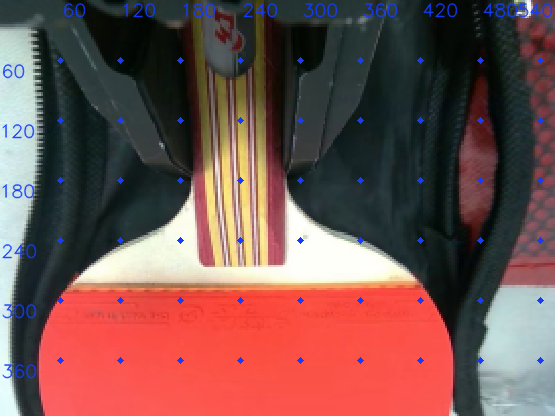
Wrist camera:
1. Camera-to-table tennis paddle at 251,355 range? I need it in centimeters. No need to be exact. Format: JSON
{"answer_cm": 11}
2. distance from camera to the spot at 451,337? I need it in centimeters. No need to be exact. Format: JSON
{"answer_cm": 12}
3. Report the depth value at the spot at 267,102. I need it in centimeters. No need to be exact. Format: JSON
{"answer_cm": 8}
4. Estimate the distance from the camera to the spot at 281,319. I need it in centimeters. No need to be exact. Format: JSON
{"answer_cm": 10}
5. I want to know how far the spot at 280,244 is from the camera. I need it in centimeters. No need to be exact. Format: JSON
{"answer_cm": 10}
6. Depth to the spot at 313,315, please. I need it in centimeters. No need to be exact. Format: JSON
{"answer_cm": 10}
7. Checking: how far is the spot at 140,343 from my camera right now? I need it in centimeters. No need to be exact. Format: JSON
{"answer_cm": 11}
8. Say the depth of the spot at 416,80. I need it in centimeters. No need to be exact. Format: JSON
{"answer_cm": 10}
